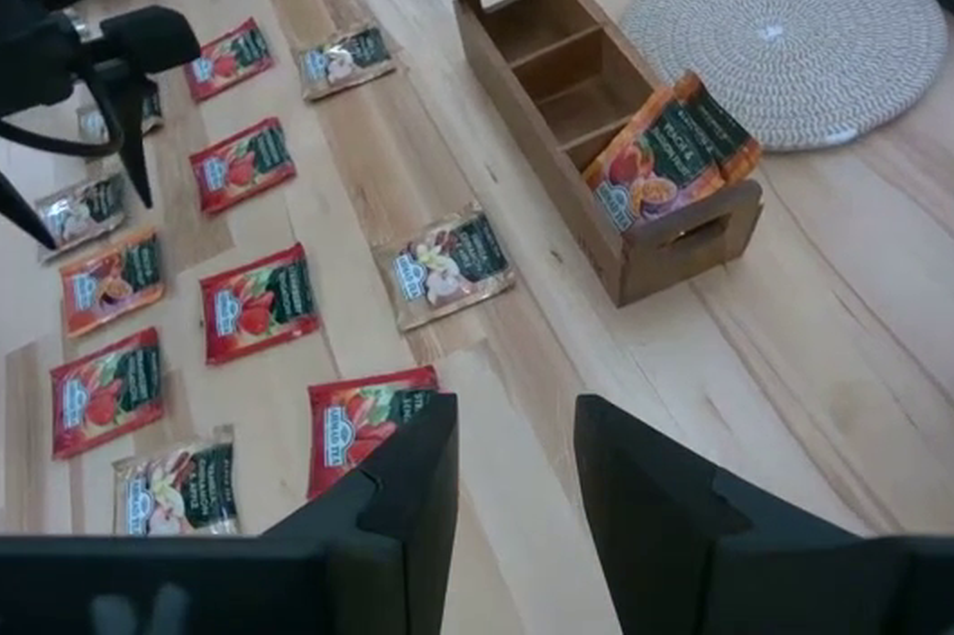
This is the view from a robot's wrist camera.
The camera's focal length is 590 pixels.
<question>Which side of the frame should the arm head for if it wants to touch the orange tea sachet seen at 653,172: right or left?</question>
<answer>right</answer>
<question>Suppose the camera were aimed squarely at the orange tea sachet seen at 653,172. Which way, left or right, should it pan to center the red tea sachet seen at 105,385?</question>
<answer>left</answer>
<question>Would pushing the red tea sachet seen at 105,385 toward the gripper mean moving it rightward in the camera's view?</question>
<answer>yes</answer>
